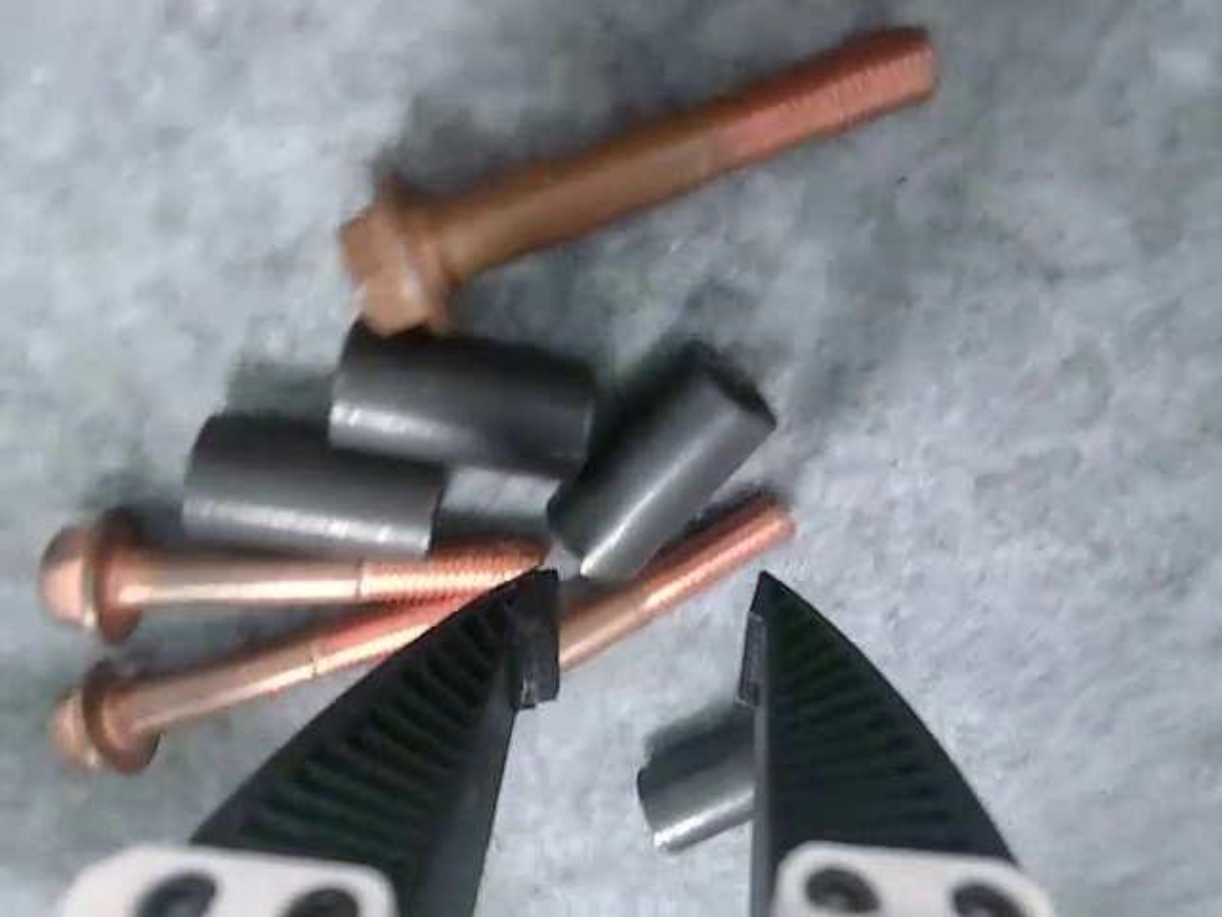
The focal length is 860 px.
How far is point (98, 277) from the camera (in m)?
0.118
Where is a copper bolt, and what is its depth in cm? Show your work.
Pixel: (413, 249)
Edge pixels: (352, 275), (919, 100)
Span in the image = sqrt((919 - 352)^2 + (275 - 100)^2) = 593 px
True span: about 7.3 cm
Distance from the camera = focal length * true span / span in the image = 860 * 7.3 / 593 = 10.6 cm
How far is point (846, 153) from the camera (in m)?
0.115
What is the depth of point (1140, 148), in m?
0.118
